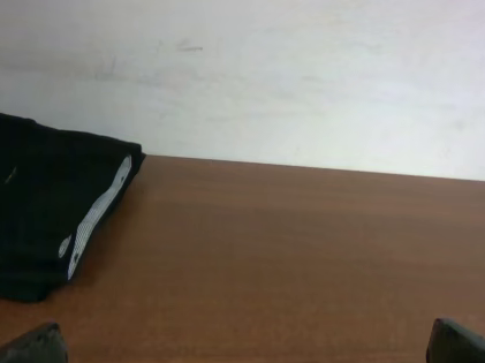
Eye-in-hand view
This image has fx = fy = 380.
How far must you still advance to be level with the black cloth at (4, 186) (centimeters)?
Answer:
30.3 cm.
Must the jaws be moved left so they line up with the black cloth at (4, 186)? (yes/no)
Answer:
Yes.
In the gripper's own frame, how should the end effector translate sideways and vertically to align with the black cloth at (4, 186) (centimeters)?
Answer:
Left by 26.9 cm, then down by 8.4 cm.
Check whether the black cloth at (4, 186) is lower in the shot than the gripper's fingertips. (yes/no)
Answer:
No.
